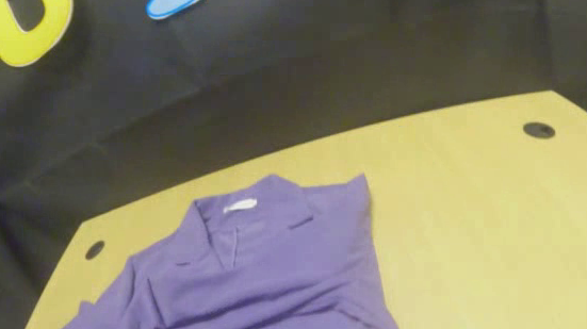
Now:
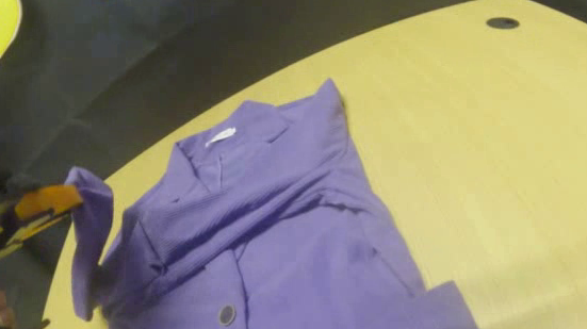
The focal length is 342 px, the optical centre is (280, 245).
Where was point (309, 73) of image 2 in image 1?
[340, 154]
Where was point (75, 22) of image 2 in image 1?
[121, 42]
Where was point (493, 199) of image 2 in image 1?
out of view
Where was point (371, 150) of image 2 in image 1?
[389, 259]
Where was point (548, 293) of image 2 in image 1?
out of view
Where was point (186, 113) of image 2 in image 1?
[208, 166]
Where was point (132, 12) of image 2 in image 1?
[182, 47]
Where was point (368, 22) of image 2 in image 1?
[406, 108]
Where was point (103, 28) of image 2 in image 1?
[148, 57]
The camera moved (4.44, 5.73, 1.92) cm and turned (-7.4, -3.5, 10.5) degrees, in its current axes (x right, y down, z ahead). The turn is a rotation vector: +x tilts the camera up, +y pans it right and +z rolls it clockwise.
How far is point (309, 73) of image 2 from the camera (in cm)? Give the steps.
Same point in image 1: (340, 154)
Lens distortion: too large to triangulate
Depth by eye: about 49.7 cm
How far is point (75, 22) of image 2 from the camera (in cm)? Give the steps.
Same point in image 1: (121, 42)
Lens distortion: too large to triangulate
Depth by eye: about 41.1 cm
